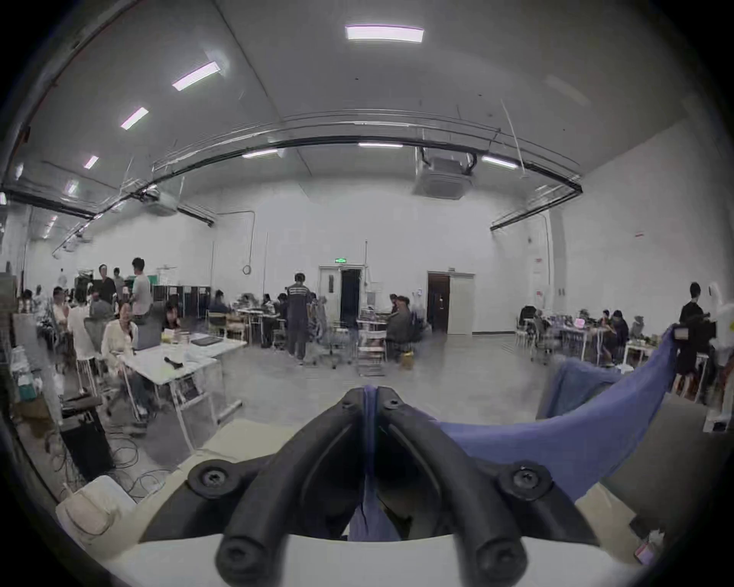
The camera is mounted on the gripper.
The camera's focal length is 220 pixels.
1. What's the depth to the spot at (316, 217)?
It's about 271.1 inches away.
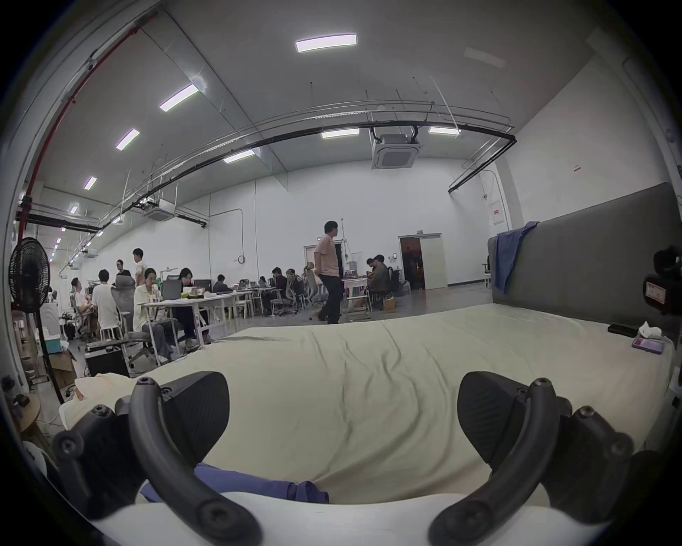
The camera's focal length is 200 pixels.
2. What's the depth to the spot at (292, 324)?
It's about 151.5 inches away.
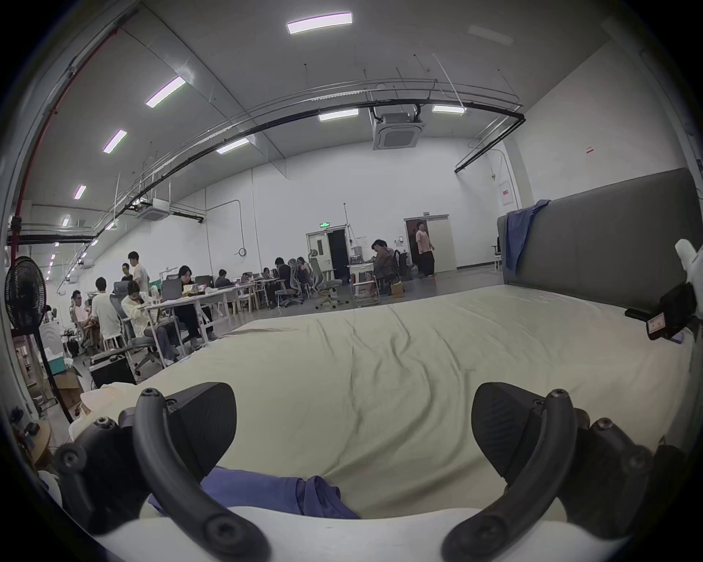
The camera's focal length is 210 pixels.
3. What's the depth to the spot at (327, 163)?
It's about 271.5 inches away.
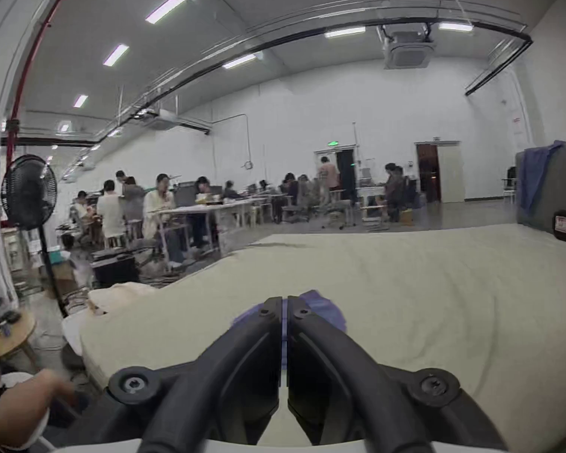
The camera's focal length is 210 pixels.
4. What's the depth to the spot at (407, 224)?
It's about 141.2 inches away.
